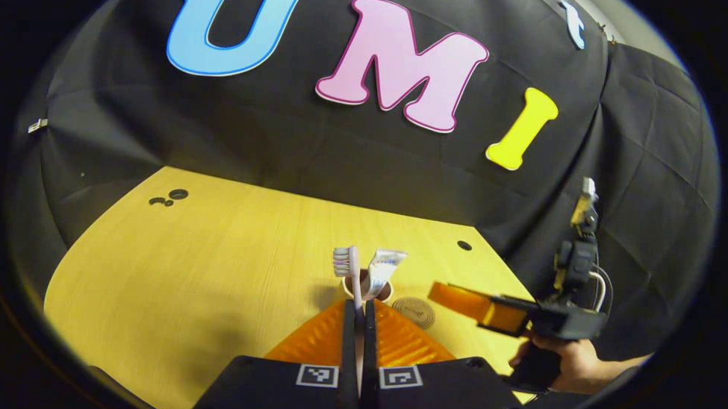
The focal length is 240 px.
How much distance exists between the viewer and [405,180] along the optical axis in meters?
0.659

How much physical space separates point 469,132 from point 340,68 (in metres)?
0.380

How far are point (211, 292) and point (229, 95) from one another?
0.467 meters

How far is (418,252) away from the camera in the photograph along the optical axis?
0.590m

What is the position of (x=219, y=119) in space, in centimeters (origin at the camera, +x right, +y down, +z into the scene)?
(-34.8, -23.2, 46.7)

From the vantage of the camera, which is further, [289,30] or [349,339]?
[289,30]

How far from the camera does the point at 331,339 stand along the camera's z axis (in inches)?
3.81

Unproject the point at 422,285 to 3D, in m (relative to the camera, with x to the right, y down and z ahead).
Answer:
(0.126, 0.200, 0.482)

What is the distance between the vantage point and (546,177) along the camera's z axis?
0.688 m

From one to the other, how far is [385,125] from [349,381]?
56.3cm

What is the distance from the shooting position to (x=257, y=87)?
436mm

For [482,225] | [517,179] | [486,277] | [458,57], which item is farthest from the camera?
[482,225]

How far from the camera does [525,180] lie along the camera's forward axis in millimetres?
693

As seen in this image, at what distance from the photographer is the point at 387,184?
0.662 meters

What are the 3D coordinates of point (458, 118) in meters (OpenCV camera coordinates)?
(0.245, -0.252, 0.546)

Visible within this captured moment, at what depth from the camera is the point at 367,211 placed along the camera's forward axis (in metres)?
0.699

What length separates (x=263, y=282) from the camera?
1.188 feet

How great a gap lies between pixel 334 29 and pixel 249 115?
294mm

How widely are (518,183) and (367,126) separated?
1.847 ft

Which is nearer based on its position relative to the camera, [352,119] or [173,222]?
[173,222]

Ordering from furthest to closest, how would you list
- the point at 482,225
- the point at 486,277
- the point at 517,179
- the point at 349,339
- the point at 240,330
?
1. the point at 482,225
2. the point at 517,179
3. the point at 486,277
4. the point at 240,330
5. the point at 349,339

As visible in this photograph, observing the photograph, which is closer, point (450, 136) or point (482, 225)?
point (450, 136)

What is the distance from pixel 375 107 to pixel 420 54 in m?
0.185
